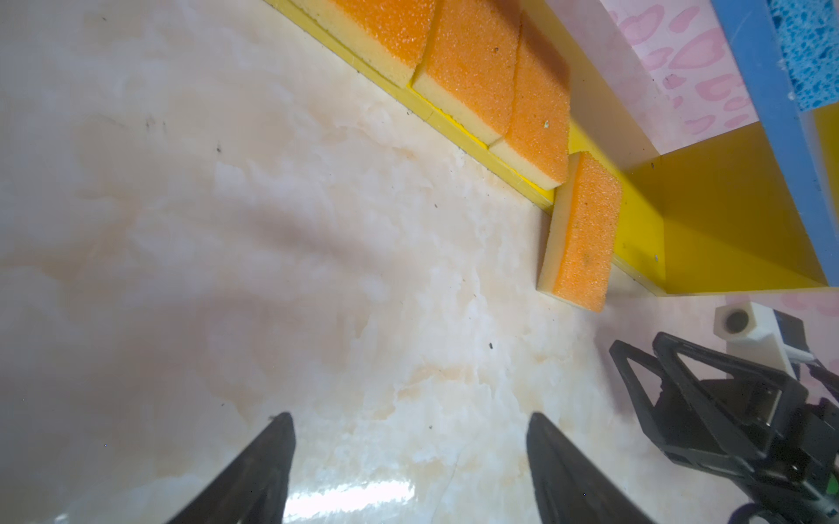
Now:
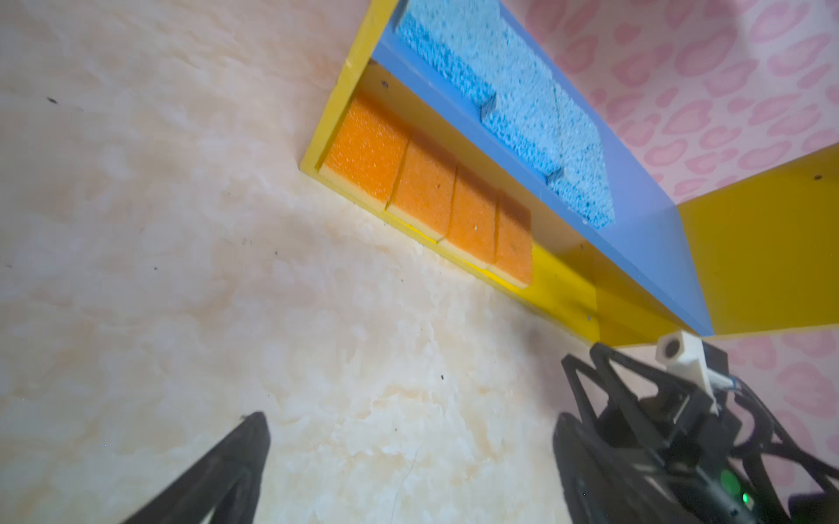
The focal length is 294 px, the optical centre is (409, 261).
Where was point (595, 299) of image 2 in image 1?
[663, 233]
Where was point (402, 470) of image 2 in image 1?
[440, 481]
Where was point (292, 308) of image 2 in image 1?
[257, 251]
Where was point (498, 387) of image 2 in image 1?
[557, 352]
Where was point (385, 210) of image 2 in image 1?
[411, 85]
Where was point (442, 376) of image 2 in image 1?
[491, 345]
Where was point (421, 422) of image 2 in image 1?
[465, 411]
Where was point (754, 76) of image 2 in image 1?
out of view
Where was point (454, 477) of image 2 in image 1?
[505, 475]
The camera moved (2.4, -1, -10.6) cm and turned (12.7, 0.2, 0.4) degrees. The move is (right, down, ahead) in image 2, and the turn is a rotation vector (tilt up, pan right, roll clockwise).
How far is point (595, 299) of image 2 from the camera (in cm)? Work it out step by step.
In image 1: (663, 233)
Lens distortion: small
Corrected for the turn = (663, 233) rotated by (-12.7, -0.2, -0.4) degrees = (662, 297)
Parallax in x = 662 - 595 = 67 px
Pixels from centre = 662 - 409 = 253 px
Depth = (focal length × move right - pixels from centre × move ahead) / parallax = (294 × 2.4 - 253 × (-10.6)) / 67 = (705.6 - (-2681.8)) / 67 = 3387.4 / 67 = 50.6 cm
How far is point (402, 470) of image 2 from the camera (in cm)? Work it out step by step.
In image 1: (440, 481)
Lens distortion: small, but non-square pixels can throw off triangulation
Depth ≈ 24.9 cm
